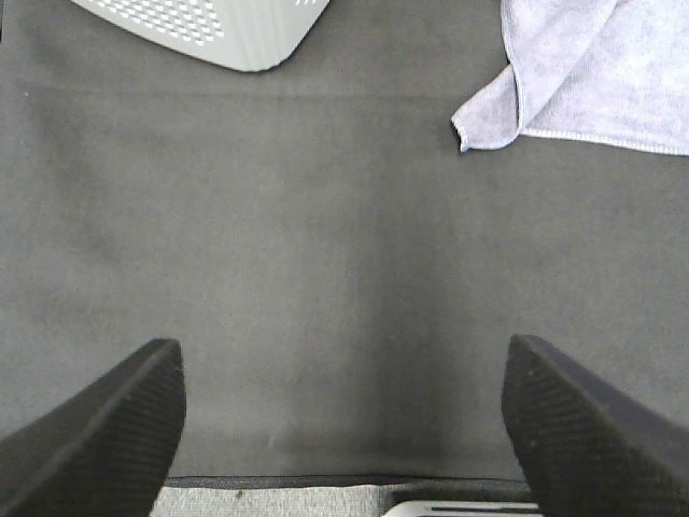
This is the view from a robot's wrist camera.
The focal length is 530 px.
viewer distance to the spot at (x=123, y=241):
388 mm
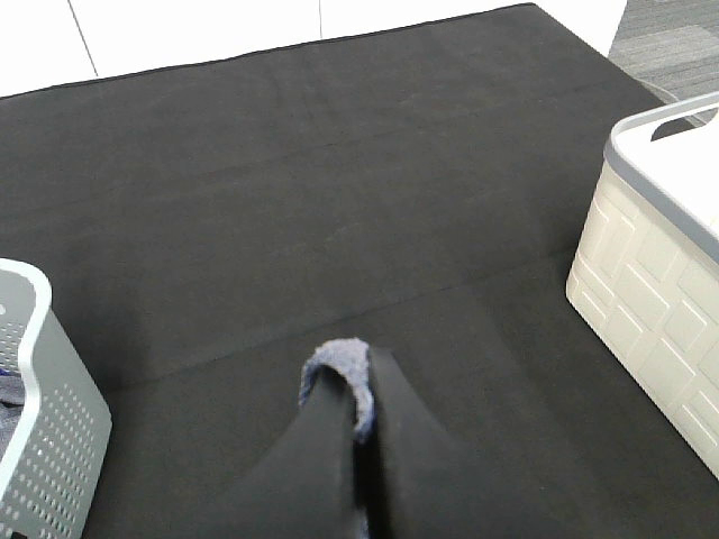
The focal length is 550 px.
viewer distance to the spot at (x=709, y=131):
571 mm
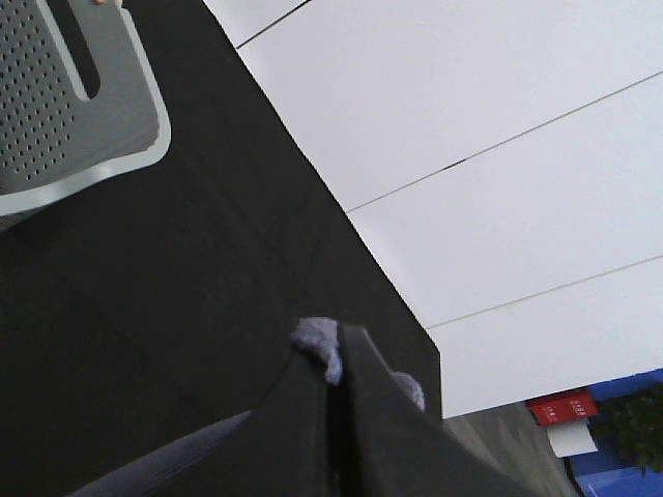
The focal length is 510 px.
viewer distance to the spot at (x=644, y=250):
1051 mm
